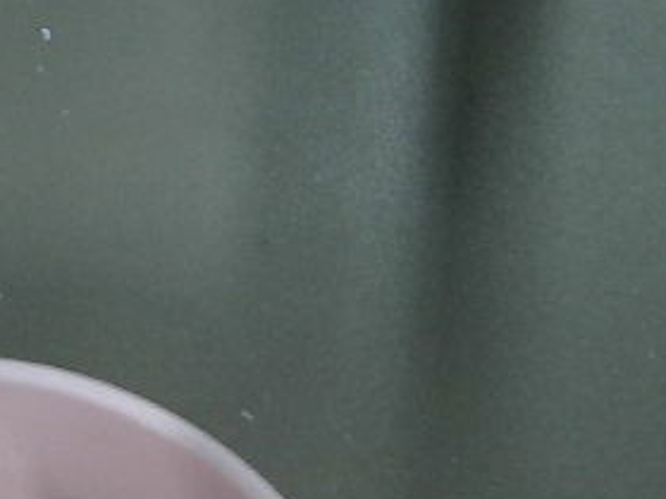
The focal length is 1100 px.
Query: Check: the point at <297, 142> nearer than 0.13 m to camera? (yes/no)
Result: no
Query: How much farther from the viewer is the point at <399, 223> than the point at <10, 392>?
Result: Close to 0.055 m.
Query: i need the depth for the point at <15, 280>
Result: 0.218 m, roughly.
